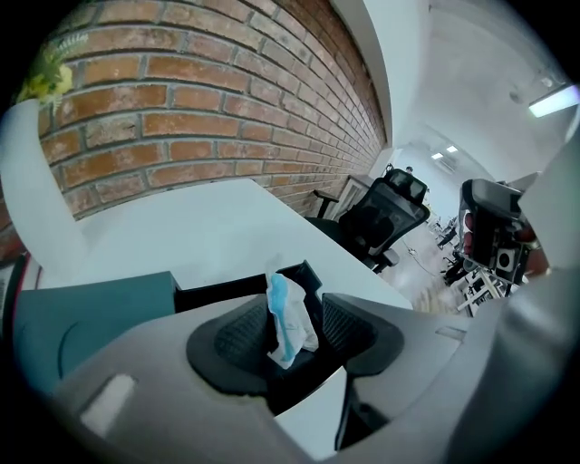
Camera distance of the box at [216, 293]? Roughly 134 mm
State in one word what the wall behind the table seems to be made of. Brick
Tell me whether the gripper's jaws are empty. No, a crumpled white and blue item is between the jaws.
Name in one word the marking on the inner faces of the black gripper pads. Ridges
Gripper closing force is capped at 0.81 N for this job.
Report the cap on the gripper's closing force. The closing force is capped at 0.81 N.
